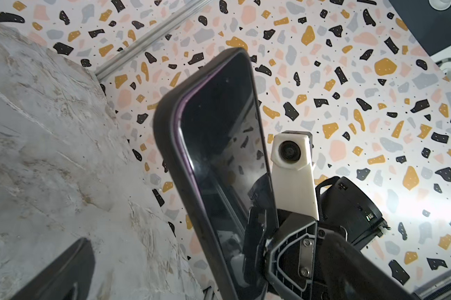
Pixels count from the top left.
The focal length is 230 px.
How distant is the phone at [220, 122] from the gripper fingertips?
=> 51 millimetres
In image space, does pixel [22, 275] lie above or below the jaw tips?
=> below
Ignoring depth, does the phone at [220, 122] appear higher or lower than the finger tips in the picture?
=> higher
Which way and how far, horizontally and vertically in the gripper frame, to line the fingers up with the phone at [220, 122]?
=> right 8 millimetres and up 39 millimetres
